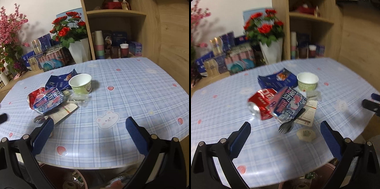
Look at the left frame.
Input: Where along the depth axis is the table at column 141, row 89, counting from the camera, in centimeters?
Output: 31.4 cm.
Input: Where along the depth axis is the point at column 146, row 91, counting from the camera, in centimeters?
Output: 30.4 cm.
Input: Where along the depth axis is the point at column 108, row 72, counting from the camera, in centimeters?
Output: 44.9 cm.
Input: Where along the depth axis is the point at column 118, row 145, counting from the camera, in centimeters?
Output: 18.4 cm.
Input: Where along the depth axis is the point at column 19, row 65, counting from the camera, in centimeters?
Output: 80.6 cm.
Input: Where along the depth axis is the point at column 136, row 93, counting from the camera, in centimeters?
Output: 30.3 cm.
